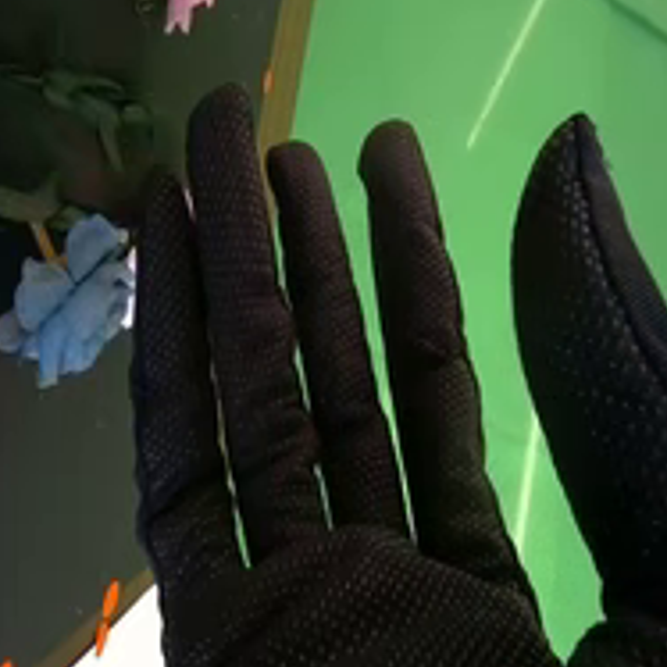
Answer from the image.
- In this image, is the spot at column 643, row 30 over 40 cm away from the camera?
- Yes.
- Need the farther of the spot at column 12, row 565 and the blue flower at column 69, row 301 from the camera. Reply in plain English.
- Looks like the spot at column 12, row 565.
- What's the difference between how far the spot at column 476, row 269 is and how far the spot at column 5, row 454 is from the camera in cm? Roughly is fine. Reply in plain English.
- Close to 69 cm.
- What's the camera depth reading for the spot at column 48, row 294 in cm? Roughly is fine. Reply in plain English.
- The spot at column 48, row 294 sits about 14 cm away.
